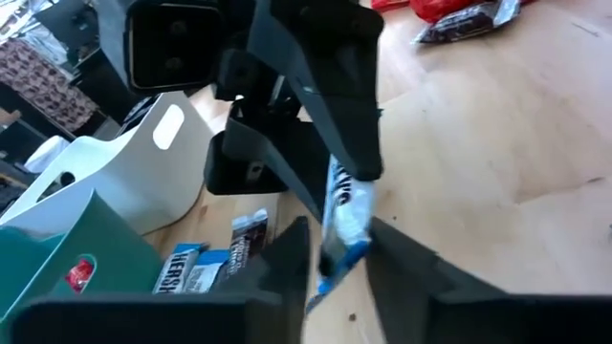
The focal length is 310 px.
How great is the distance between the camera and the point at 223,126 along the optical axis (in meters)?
0.375

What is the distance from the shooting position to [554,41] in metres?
0.189

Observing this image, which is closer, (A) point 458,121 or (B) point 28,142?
(A) point 458,121

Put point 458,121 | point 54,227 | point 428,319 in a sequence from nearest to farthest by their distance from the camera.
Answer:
1. point 428,319
2. point 458,121
3. point 54,227

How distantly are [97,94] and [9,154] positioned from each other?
1.088 meters

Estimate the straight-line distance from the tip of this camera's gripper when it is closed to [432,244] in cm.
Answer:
6.2

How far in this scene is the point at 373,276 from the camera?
0.305 feet

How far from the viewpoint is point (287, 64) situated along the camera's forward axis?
125mm

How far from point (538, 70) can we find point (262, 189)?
189 millimetres

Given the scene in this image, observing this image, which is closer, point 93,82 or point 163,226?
point 163,226

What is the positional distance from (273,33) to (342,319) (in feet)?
0.425

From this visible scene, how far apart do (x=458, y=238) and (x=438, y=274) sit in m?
0.087

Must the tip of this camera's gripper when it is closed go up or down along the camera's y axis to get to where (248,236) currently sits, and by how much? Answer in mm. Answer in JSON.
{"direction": "down", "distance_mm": 21}

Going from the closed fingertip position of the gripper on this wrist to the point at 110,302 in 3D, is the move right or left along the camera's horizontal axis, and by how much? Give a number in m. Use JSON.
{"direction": "left", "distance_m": 0.033}

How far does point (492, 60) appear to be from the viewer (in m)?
0.206

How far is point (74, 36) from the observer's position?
350.5 centimetres

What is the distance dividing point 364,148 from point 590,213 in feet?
0.309

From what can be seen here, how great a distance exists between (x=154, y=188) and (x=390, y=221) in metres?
0.196

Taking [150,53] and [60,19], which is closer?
[150,53]

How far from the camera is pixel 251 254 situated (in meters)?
0.194

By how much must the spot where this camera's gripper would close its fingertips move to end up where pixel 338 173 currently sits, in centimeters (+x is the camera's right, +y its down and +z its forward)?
(0.1, -2.0, 0.3)

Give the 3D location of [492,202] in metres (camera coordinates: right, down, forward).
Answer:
(0.086, 0.013, 0.144)

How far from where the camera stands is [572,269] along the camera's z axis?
11.2 cm

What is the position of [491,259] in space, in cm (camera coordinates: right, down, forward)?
(7.6, 3.5, 12.8)

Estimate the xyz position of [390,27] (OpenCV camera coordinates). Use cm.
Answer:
(8.5, -15.3, 31.8)

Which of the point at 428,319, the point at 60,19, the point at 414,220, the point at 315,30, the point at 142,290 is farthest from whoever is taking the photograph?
the point at 60,19

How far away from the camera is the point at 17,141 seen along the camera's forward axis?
134.32 inches
